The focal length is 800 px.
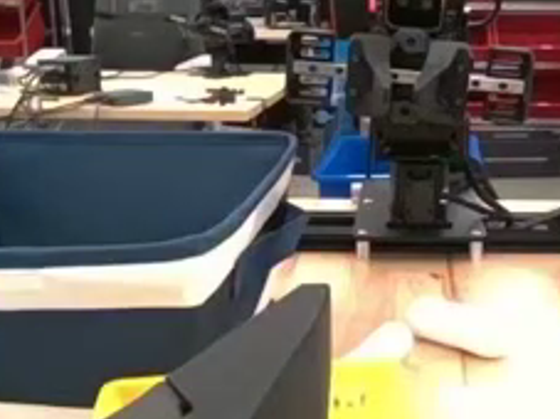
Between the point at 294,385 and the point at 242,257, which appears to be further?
the point at 242,257

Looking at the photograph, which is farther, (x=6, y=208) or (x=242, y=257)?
(x=6, y=208)

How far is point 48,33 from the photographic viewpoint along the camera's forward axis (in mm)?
4111

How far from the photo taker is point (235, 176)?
2.162 ft

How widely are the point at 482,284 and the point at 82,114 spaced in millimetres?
1393

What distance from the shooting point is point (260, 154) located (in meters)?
0.652

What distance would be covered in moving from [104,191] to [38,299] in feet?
0.886

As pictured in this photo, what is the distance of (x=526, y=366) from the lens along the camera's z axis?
53.8 centimetres

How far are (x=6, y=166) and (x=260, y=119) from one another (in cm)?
149.8

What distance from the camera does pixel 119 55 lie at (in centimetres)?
271.6

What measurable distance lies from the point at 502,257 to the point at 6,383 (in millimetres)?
460

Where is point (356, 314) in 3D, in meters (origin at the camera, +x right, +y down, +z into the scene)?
(0.063, 0.083, 0.639)

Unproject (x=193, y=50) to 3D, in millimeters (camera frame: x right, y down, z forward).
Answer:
(-266, -512, 2627)

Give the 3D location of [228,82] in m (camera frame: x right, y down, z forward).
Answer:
(-0.137, -0.360, 2.298)

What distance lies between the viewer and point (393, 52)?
0.592m

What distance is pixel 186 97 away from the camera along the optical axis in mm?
2057

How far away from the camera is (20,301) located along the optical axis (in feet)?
1.380

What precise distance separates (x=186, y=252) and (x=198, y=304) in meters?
0.031

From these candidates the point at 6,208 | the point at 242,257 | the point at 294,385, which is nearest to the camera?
the point at 294,385

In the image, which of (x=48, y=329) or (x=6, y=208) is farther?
(x=6, y=208)

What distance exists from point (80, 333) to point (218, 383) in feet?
1.202

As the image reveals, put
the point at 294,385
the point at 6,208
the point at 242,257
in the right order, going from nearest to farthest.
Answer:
the point at 294,385
the point at 242,257
the point at 6,208

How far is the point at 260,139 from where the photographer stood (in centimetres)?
65.0
